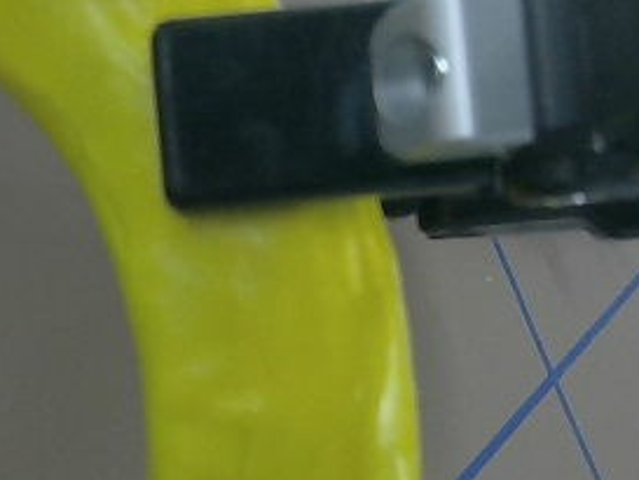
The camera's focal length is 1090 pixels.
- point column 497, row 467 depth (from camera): 85.2 cm
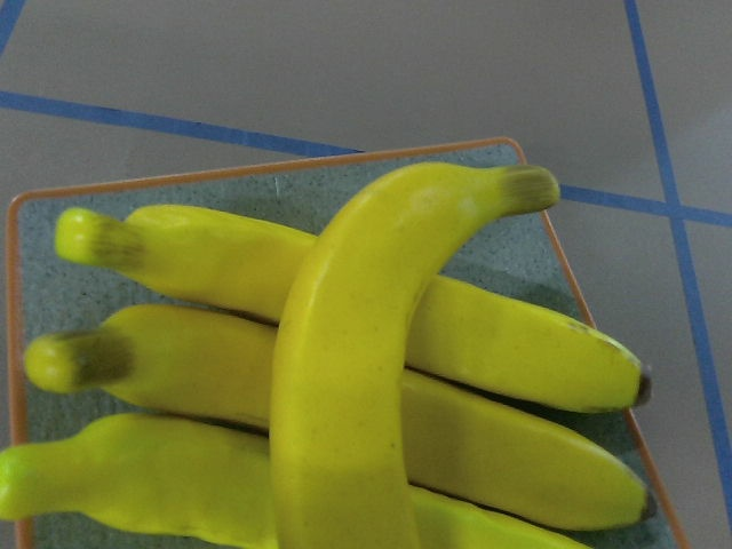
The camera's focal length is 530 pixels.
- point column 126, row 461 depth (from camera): 14.2 cm
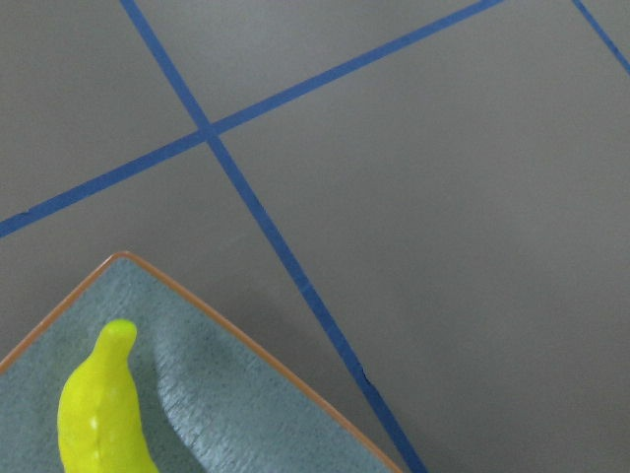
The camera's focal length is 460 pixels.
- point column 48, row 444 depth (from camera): 24.0 cm
